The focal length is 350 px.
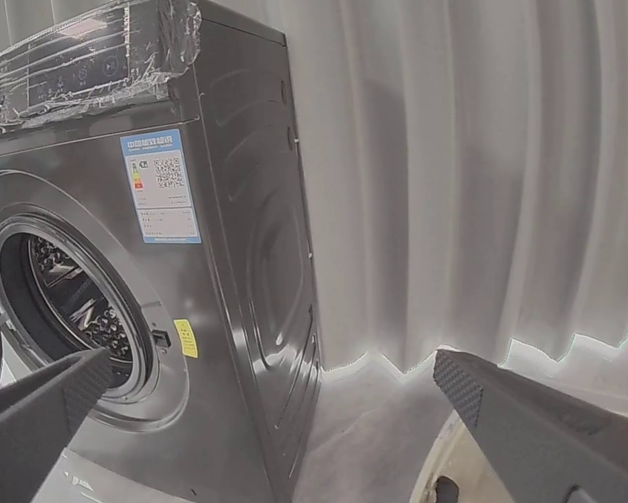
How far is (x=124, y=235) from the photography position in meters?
0.332

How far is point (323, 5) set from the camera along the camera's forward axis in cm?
56.5

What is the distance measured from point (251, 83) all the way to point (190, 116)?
17.3cm

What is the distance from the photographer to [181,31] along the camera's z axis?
242 millimetres

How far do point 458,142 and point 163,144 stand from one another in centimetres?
62.2

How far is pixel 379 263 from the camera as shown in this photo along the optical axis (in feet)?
2.719

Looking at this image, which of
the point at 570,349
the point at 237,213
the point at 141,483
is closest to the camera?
the point at 237,213

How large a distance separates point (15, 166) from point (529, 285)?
995 mm

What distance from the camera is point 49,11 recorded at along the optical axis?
602 millimetres

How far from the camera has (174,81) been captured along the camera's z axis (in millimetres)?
251

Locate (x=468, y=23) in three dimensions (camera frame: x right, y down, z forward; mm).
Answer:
(312, -419, 553)

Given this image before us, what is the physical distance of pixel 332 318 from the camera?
85.0 cm

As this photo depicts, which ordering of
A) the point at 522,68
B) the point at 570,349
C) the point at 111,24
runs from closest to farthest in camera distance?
1. the point at 111,24
2. the point at 522,68
3. the point at 570,349

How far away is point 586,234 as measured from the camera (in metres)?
0.658

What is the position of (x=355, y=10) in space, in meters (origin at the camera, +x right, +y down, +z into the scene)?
(0.094, -0.465, 0.578)

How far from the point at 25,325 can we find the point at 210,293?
1.438 ft

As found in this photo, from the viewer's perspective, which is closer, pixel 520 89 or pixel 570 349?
pixel 520 89

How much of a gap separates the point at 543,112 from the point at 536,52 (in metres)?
0.120

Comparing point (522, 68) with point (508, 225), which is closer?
point (522, 68)

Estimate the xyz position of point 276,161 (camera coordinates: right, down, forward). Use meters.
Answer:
(-0.056, -0.135, 0.511)

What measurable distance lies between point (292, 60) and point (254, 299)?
1.448ft

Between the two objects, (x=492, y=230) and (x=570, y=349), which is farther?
(x=570, y=349)

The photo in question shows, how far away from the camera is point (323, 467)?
0.699m
